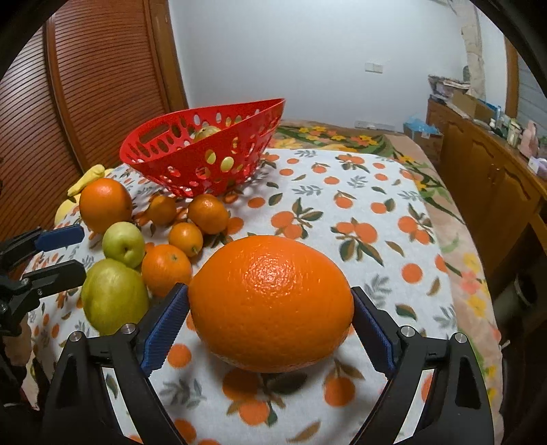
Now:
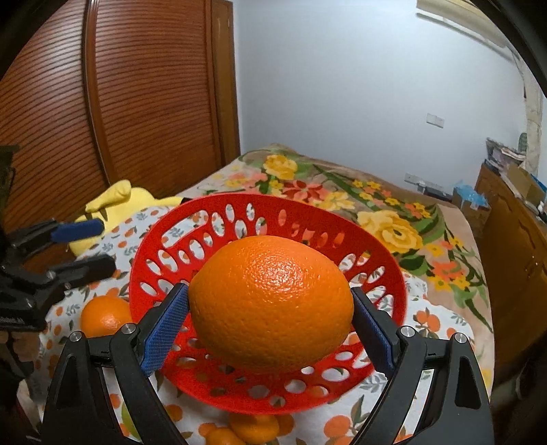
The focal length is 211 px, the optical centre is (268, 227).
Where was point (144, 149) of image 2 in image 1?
[109, 138]
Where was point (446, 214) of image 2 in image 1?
[394, 141]
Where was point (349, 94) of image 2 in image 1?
[287, 60]
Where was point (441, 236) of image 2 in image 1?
[390, 156]
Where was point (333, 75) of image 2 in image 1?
[270, 46]
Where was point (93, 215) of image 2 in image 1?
[75, 197]
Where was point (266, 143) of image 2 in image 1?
hidden
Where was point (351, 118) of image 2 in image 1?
[293, 80]
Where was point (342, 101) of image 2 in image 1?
[282, 67]
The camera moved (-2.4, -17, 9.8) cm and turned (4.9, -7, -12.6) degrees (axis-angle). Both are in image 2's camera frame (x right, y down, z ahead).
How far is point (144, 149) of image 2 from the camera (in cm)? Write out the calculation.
Same point in image 1: (109, 138)
Lens distortion: too large to triangulate
Depth ≈ 79.4 cm
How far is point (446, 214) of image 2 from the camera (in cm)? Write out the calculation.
Same point in image 1: (394, 141)
Lens distortion: too large to triangulate
Depth ≈ 83.9 cm
